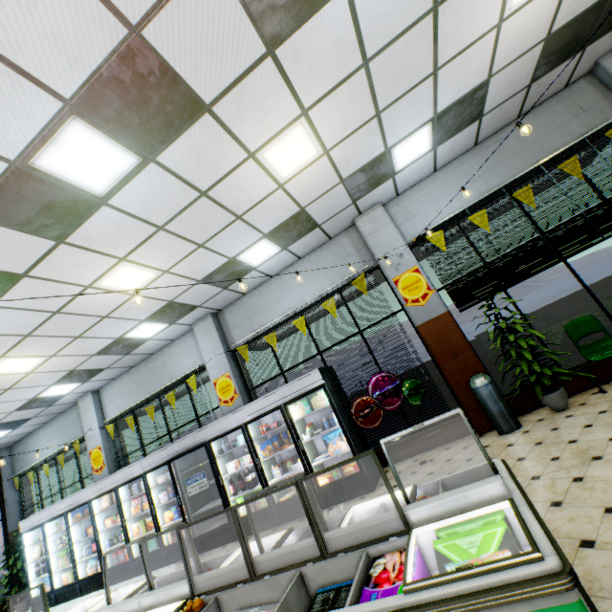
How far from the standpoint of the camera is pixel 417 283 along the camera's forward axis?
20.6ft

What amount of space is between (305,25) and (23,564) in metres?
15.0

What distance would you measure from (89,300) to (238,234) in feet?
9.62

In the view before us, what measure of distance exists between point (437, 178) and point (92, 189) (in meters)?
6.33

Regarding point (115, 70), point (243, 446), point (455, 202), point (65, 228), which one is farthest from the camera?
point (243, 446)

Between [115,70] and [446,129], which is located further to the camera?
[446,129]

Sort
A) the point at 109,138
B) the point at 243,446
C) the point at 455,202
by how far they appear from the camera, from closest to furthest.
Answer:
the point at 109,138 < the point at 455,202 < the point at 243,446

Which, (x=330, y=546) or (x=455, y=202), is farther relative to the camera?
(x=455, y=202)

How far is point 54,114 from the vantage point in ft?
9.25

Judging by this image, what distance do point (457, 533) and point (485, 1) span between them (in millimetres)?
5395

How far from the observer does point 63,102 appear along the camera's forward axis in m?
2.77

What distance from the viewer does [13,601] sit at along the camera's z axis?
9.73 meters

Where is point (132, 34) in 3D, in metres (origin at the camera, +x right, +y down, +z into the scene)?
(-1.45, -2.27, 2.56)

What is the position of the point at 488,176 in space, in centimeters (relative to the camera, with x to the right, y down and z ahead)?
(373, -265, 626)

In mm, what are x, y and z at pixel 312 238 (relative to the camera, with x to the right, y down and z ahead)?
(142, -1537, 6977)

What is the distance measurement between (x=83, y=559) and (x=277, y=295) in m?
8.27

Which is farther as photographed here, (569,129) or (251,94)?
(569,129)

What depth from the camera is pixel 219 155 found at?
3965 mm

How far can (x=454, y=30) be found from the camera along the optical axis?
3797mm

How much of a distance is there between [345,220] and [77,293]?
534cm

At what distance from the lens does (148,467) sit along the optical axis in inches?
284

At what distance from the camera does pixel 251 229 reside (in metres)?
5.67

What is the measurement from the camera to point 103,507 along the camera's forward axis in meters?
7.83
